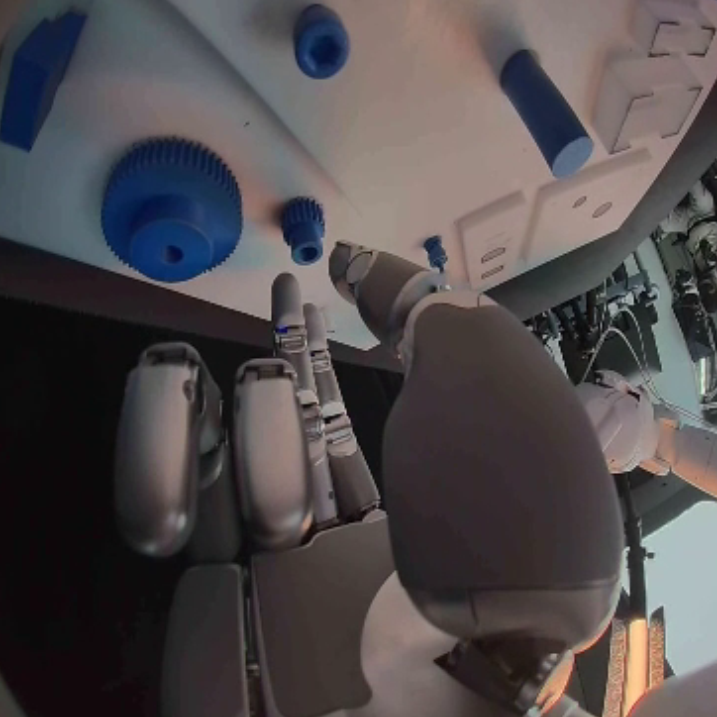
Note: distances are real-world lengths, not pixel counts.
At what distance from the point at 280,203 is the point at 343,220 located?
0.132ft

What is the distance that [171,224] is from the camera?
83 mm

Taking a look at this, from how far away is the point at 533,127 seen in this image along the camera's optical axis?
0.069 meters

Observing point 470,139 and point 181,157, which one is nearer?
point 181,157

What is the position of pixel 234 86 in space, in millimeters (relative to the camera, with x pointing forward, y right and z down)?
(69, -44, -74)

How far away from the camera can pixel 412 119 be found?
9.8 cm

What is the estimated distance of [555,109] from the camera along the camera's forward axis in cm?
6.0

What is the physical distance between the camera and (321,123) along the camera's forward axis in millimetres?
92

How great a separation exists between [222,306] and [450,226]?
6.92 inches

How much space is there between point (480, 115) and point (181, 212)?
13.3cm

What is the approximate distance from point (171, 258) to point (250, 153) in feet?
0.159

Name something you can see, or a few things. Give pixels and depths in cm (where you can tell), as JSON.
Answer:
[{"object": "blue gear", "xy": [171, 206], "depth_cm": 8.2}, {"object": "wedge-shaped block", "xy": [36, 74]}, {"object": "blue cylinder", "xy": [545, 111], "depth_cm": 6.2}, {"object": "round knob", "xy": [321, 38]}]

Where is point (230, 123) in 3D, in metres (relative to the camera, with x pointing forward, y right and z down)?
(0.081, -0.050, -0.070)

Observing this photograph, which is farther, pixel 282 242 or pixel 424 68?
pixel 282 242

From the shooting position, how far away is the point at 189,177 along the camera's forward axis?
0.080 meters

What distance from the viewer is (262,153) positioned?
0.097 m

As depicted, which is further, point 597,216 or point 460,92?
point 597,216

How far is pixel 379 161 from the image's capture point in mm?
117
